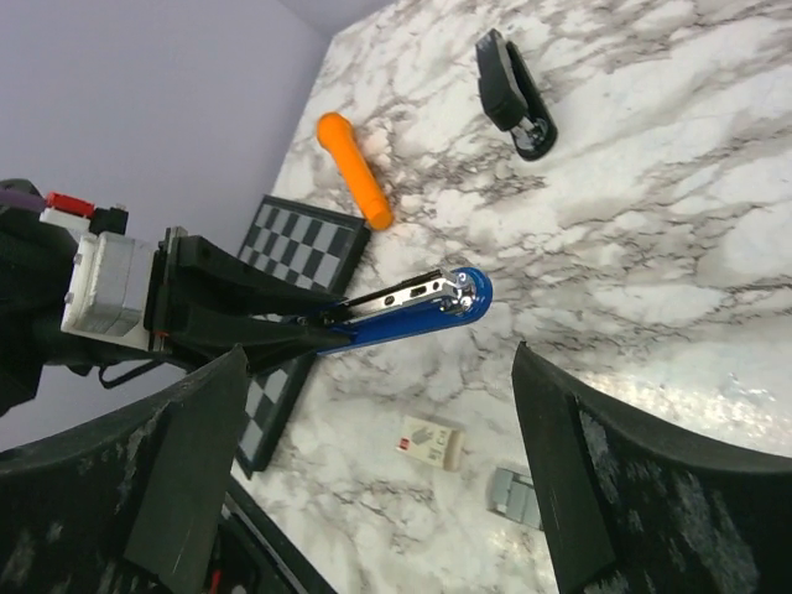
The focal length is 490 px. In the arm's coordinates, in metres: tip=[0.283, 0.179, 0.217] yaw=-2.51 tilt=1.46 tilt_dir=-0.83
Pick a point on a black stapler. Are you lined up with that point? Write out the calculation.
Black stapler: at (512, 104)
Spot straight below the gripper: (644, 464)
Offset right in the image ≈ -0.005 m
Offset up in the image ≈ 0.261 m
Image right, in the arm's axes = (cos(yaw), sin(yaw)) = (cos(-2.51), sin(-2.51)) = (-0.807, -0.590)
Image up, in the arm's axes = (-sin(yaw), cos(yaw)) = (0.590, -0.807)
Move = offset right · image right + offset up · image up = -0.005 · (-0.807, -0.590) + 0.261 · (0.590, -0.807) = (0.158, -0.208) m
New position = tip + move = (0.283, 0.179) + (0.158, -0.208) = (0.441, -0.029) m
Length of the move = √(0.158² + (-0.208)²) = 0.261 m
Lined up (within 0.02 m)? 0.261 ≥ 0.02, so no
